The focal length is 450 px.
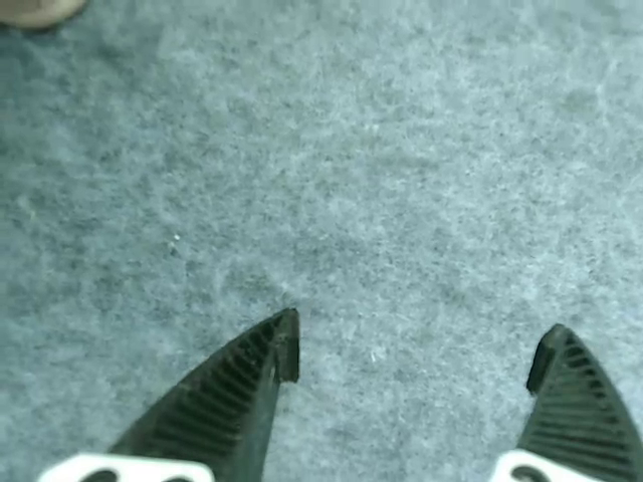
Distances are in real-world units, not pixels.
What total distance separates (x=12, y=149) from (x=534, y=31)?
163 millimetres

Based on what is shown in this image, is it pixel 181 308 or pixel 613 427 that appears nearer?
pixel 613 427

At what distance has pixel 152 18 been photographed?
0.13m

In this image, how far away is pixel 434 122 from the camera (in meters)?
0.14

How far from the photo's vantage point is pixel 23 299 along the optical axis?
0.424 feet

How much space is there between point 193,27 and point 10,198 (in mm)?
72

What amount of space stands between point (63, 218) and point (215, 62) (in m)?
0.06

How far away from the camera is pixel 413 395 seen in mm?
141

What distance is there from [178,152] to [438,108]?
8.1 cm

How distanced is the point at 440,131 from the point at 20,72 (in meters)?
0.12

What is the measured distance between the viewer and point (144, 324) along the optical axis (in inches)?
5.23

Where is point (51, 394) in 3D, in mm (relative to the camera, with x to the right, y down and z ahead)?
(-81, 44, 130)

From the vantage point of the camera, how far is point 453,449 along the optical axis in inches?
5.60

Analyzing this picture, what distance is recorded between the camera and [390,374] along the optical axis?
14.0 cm

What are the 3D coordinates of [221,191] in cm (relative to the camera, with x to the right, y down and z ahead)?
(-3.3, -1.5, 13.5)

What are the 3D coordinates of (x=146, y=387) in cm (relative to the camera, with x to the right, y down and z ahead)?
(-5.5, 4.3, 13.3)

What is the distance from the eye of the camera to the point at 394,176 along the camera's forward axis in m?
0.14

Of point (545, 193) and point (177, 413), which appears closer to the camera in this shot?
point (177, 413)

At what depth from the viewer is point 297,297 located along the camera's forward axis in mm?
137

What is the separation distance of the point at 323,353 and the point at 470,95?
0.306 feet
